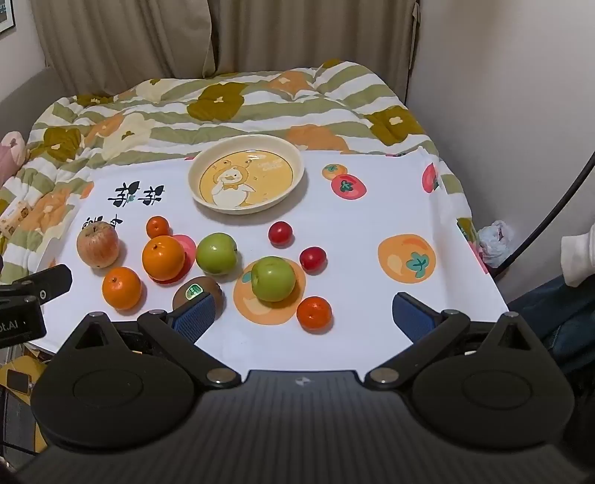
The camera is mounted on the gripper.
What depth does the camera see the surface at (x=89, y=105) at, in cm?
106.8
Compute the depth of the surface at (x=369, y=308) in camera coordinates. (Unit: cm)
32.0
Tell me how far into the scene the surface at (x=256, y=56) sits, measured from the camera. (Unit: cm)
121.0
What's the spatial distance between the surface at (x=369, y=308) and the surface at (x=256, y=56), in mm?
1356
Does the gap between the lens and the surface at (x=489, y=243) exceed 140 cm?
no
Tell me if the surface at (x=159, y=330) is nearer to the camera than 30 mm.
no
